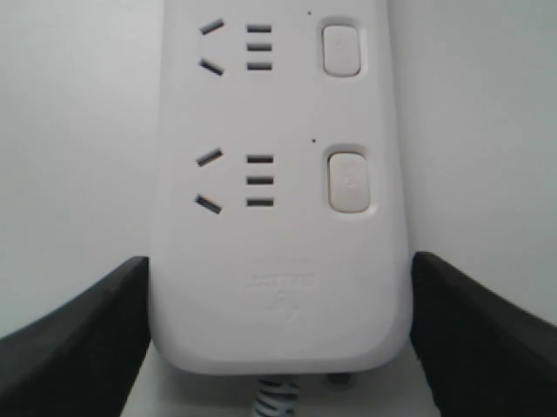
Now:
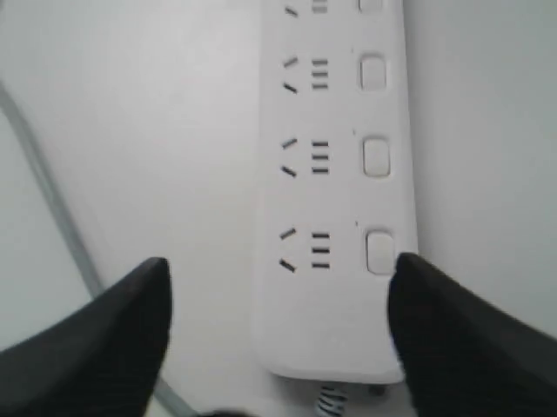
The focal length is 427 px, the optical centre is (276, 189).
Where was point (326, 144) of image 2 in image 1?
[269, 30]
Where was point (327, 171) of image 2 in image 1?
[270, 68]
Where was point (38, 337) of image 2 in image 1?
on the gripper
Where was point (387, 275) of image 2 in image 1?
[358, 215]
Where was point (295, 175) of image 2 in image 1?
[221, 74]
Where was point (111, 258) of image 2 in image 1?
out of view
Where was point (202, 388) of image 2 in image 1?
hidden
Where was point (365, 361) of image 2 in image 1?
[327, 342]
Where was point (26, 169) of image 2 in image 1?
out of view
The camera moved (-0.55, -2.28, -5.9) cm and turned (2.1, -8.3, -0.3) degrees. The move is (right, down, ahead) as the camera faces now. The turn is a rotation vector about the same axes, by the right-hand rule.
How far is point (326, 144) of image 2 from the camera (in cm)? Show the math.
Same point in image 1: (269, 30)
Lens distortion: small
Corrected for the turn = (269, 30) rotated by (-2.1, 8.3, 0.3) degrees = (332, 47)
Shift in y = 47 - 144 = -97 px
Pixels from centre = 47 - 189 = -142 px
Depth = (focal length * move down - pixels from centre * move ahead) / shift = (427 * (-2.28) - (-142) * (-5.9)) / (-97) = (-973.56 - 837.8) / (-97) = -1811.36 / (-97) = 18.7 cm
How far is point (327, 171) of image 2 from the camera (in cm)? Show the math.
Same point in image 1: (270, 68)
Lens distortion: small
Corrected for the turn = (270, 68) rotated by (-2.1, 8.3, 0.3) degrees = (333, 84)
Shift in y = 84 - 171 = -87 px
Pixels from centre = 84 - 189 = -105 px
Depth = (focal length * move down - pixels from centre * move ahead) / shift = (427 * (-2.28) - (-105) * (-5.9)) / (-87) = (-973.56 - 619.5) / (-87) = -1593.06 / (-87) = 18.3 cm
